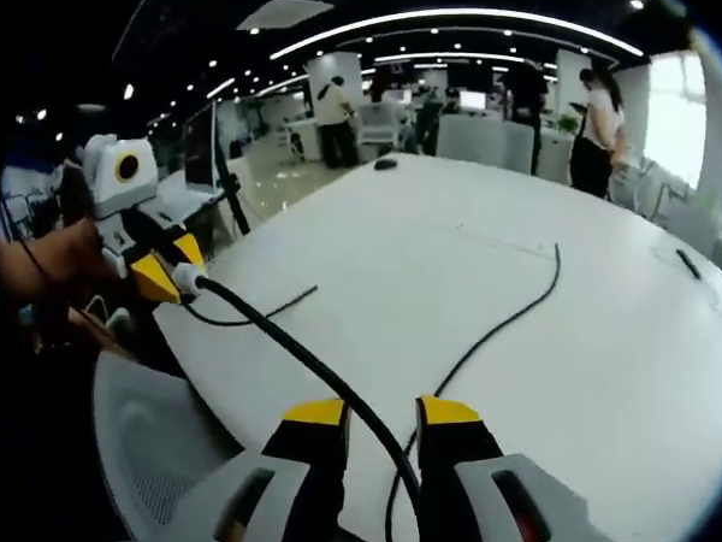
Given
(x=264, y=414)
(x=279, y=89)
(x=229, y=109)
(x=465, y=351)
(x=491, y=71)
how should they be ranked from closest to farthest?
(x=264, y=414)
(x=465, y=351)
(x=491, y=71)
(x=229, y=109)
(x=279, y=89)

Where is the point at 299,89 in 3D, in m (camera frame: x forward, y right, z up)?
(4.882, -1.540, 4.351)

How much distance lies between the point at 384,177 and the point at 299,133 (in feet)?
12.277

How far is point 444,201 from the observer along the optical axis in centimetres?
68.0

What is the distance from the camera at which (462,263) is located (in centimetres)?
46.4

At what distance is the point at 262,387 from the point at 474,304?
34.7cm

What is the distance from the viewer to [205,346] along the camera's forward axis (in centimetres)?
37.4

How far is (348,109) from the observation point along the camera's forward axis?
2.942m

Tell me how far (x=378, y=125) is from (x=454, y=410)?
10.317 ft

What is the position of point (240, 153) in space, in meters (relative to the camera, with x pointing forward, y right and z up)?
(4.797, -2.712, 2.608)

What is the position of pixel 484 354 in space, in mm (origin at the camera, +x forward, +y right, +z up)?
(309, 169, -115)

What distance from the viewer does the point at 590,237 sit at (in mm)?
481

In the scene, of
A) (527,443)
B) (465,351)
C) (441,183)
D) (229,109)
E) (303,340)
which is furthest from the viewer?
(229,109)

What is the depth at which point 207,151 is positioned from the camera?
20.39 inches

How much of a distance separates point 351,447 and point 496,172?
1.030 meters

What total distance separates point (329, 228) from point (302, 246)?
0.295 feet

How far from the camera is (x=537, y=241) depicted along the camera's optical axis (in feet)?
1.612

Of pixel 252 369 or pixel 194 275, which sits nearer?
pixel 194 275

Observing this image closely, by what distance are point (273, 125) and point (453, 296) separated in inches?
238.34

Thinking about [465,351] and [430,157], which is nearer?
[465,351]

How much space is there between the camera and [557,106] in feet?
7.804

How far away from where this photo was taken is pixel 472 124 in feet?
3.081
